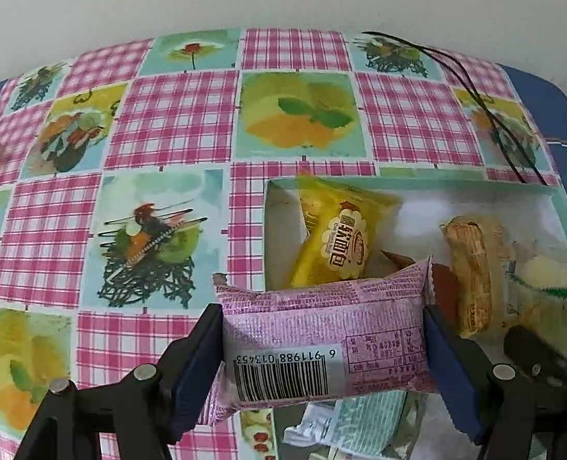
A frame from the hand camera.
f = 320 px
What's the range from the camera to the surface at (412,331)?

It's 9.6 centimetres away.

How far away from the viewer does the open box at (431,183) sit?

Close to 22.6 centimetres.

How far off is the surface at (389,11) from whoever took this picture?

The surface at (389,11) sits about 32.9 centimetres away.

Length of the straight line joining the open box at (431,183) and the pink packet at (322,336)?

approx 17.7 centimetres

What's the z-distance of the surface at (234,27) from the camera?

Roughly 34.8 centimetres from the viewpoint.

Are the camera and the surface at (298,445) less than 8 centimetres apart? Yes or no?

No.

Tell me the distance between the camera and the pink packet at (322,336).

Roughly 9.9 centimetres.

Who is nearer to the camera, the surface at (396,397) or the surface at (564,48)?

The surface at (396,397) is in front.

